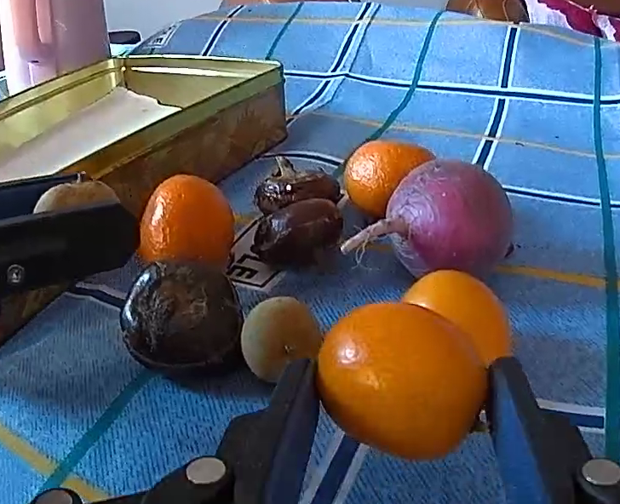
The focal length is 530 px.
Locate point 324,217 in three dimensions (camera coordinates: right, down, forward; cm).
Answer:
(0.6, -1.4, 21.3)

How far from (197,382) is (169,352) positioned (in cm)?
1.7

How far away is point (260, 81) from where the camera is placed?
0.324 meters

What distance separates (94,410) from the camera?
165 mm

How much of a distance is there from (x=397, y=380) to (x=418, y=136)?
0.920ft

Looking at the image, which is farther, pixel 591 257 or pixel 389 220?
pixel 591 257

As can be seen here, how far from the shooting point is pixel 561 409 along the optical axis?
0.487 feet

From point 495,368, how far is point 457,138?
27.1cm

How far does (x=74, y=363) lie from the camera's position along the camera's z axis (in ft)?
0.606

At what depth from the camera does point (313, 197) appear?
246mm

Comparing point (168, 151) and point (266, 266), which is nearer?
point (266, 266)

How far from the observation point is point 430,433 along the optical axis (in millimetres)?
102

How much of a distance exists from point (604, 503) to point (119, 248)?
0.412 feet

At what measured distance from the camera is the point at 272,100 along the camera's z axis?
34.0 cm

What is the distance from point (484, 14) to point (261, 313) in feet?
8.522

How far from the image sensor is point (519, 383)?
0.326 feet

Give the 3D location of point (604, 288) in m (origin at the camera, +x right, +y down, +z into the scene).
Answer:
(0.124, 0.016, 0.197)

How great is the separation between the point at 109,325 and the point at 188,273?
0.052 m

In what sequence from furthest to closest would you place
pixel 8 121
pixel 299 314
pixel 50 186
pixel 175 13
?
pixel 175 13, pixel 8 121, pixel 299 314, pixel 50 186

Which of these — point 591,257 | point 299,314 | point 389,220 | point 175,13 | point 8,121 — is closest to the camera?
point 299,314

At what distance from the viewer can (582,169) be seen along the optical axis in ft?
0.975

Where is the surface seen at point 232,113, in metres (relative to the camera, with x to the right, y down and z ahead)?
(-0.049, -0.084, 0.311)

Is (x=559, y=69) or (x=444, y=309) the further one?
(x=559, y=69)
